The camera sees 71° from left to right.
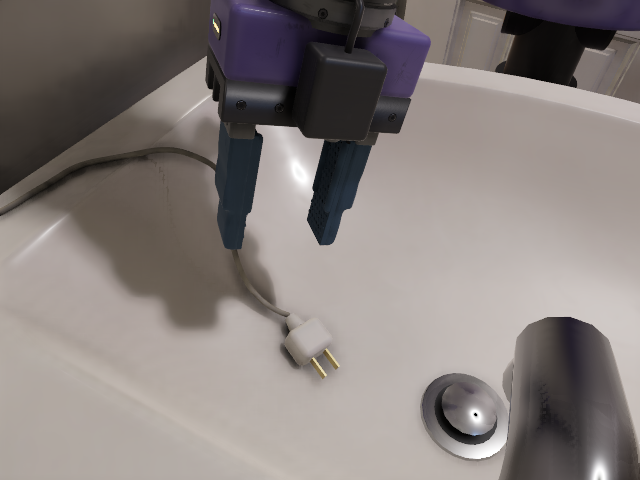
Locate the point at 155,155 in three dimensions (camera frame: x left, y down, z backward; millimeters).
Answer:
(122, -63, -332)

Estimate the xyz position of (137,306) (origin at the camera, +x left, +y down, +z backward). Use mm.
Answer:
(121, 44, -297)

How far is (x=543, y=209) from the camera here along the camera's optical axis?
1.281 ft

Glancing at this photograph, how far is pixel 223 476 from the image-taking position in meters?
0.181

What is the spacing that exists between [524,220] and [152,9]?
0.391 meters

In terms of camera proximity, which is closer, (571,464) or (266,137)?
(571,464)

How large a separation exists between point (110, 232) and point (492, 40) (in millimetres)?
1096

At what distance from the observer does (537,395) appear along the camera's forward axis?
11.4cm

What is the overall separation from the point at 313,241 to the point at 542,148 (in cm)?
21.5

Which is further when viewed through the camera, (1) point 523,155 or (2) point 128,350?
(1) point 523,155

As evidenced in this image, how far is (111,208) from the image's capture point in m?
0.302

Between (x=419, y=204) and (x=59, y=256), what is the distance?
28.9cm

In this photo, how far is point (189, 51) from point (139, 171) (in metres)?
0.225

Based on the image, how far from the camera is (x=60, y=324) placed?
10.12 inches

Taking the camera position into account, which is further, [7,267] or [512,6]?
[512,6]

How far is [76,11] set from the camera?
0.353 meters

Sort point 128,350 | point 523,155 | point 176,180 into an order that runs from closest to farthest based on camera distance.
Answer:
point 128,350, point 176,180, point 523,155

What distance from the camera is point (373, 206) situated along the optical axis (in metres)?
0.413

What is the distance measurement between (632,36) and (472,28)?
1.128 ft

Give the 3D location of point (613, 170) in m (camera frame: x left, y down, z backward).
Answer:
(-0.244, -0.058, -0.373)

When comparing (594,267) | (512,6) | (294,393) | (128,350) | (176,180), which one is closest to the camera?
(128,350)

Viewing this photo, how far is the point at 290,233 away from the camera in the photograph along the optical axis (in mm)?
387

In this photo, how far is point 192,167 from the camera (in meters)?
0.352
